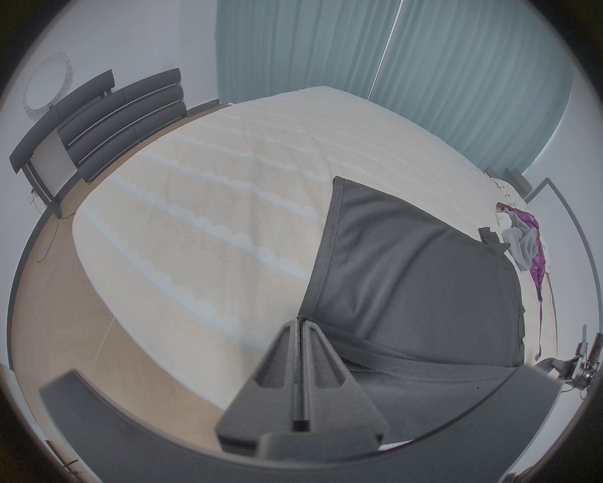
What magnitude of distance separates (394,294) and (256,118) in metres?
0.473

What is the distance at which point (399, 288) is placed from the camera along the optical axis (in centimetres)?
16.9

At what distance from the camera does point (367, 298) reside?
0.515ft

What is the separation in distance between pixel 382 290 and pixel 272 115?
1.582 ft

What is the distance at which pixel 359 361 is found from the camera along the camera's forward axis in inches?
4.63

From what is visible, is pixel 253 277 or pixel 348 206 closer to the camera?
pixel 253 277

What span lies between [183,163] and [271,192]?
172 millimetres

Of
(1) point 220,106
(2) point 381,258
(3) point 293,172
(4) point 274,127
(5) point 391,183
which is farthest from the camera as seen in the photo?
(1) point 220,106

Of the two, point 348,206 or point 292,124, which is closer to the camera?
point 348,206

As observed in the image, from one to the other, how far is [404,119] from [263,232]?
3.895 ft

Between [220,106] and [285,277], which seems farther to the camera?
[220,106]

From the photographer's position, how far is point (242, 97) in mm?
1450

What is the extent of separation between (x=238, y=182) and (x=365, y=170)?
9.04 inches

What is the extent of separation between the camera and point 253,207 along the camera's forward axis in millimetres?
197

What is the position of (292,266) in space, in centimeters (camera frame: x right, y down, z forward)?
(-0.9, 2.6, 16.8)

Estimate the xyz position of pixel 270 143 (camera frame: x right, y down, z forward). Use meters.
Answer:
(-0.059, -0.190, 0.286)

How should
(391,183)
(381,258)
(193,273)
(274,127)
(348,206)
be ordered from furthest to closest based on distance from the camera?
(274,127), (391,183), (348,206), (381,258), (193,273)

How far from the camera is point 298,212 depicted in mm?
205

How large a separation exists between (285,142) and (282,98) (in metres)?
0.411

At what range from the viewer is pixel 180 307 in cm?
12.5

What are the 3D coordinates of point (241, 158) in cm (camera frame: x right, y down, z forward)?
(-10.1, -14.2, 25.0)

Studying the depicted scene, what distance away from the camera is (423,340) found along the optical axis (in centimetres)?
13.9

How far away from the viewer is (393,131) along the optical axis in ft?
1.661
